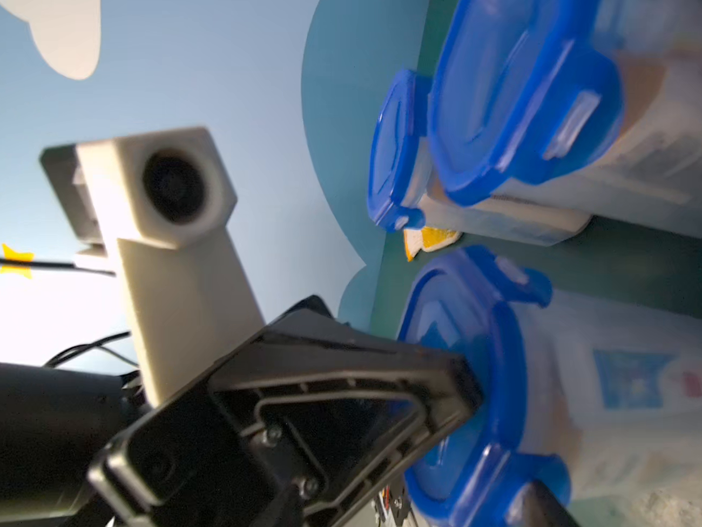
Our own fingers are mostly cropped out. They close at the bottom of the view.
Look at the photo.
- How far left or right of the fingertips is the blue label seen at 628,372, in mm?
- Right by 74 mm
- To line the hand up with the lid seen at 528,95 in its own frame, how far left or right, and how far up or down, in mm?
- Right by 31 mm; up by 90 mm
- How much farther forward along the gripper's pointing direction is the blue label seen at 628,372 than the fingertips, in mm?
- About 37 mm
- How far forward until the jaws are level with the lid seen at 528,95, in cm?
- About 4.5 cm
